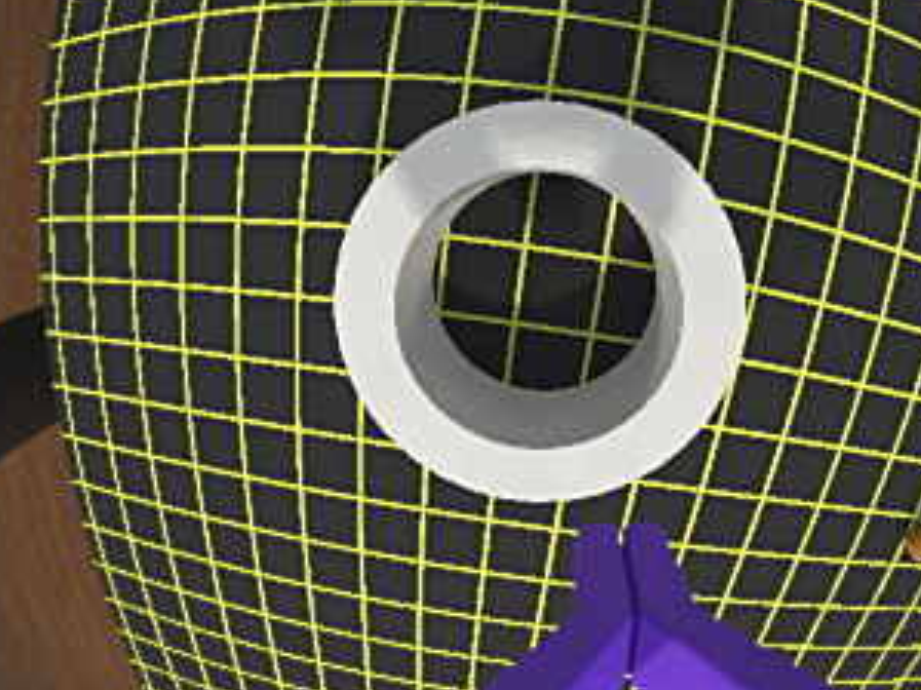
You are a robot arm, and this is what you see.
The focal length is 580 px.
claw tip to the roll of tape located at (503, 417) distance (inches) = 3.0
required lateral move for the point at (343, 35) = left
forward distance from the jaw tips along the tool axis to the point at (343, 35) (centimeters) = 10.4
